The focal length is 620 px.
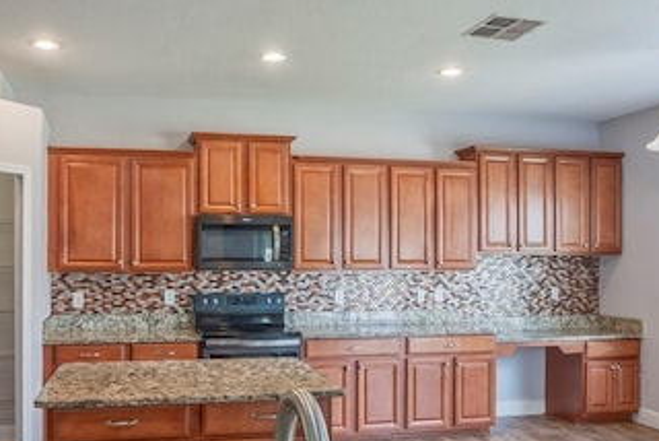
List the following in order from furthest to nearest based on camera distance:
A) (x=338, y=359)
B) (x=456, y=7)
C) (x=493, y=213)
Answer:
(x=493, y=213) > (x=338, y=359) > (x=456, y=7)

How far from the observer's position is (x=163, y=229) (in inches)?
175

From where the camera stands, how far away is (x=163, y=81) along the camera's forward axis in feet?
14.6

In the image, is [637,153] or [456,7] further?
[637,153]

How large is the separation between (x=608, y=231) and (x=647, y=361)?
1.14 m

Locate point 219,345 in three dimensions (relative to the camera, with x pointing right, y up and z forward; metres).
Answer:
(-0.76, -0.85, 4.08)

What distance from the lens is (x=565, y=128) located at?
604cm

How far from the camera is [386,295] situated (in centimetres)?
536

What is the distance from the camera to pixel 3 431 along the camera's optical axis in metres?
4.38

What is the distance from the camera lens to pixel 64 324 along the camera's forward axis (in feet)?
14.4

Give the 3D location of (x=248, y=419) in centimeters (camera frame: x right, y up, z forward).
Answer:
(-31, -75, 225)

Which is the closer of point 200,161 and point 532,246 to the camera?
point 200,161

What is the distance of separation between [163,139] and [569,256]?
377cm

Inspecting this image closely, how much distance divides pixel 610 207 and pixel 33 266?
4.79 metres

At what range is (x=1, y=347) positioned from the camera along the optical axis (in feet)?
14.9

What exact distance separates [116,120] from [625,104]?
4.10 meters

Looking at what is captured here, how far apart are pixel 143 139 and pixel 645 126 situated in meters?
4.17

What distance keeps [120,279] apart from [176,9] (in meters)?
2.21

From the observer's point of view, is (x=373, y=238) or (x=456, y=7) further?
(x=373, y=238)

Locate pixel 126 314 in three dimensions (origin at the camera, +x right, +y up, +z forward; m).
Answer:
(-1.58, -0.73, 4.60)

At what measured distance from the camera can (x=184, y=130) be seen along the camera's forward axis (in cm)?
493

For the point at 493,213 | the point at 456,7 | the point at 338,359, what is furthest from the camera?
the point at 493,213

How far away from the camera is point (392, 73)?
4.44m
